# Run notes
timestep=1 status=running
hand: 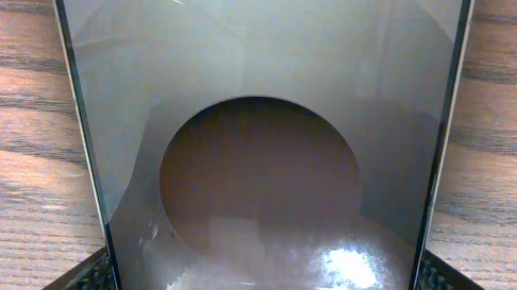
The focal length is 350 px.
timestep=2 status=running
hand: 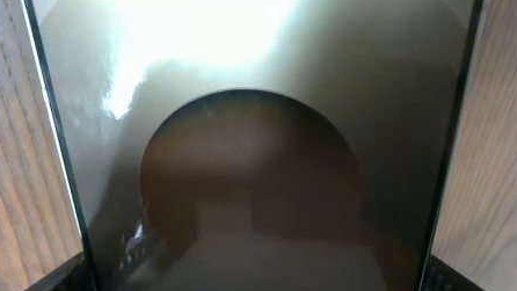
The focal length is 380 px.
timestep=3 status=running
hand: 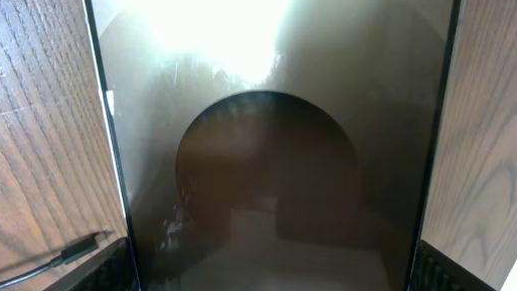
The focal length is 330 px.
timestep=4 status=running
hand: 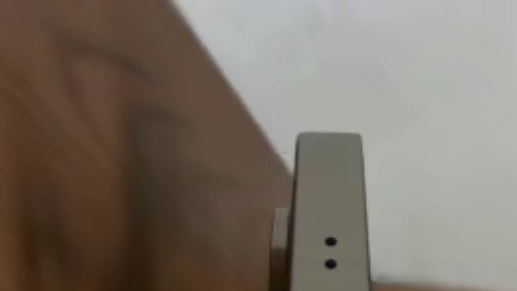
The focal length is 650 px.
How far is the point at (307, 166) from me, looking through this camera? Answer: ~102 millimeters
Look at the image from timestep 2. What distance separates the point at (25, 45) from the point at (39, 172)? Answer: ~73 millimeters
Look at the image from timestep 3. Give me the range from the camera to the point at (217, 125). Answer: ~78 millimeters
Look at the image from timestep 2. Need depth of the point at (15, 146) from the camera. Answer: ~203 millimeters
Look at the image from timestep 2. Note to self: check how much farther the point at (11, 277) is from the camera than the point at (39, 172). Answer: ~36 millimeters
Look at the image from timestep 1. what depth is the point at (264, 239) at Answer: ~81 millimeters
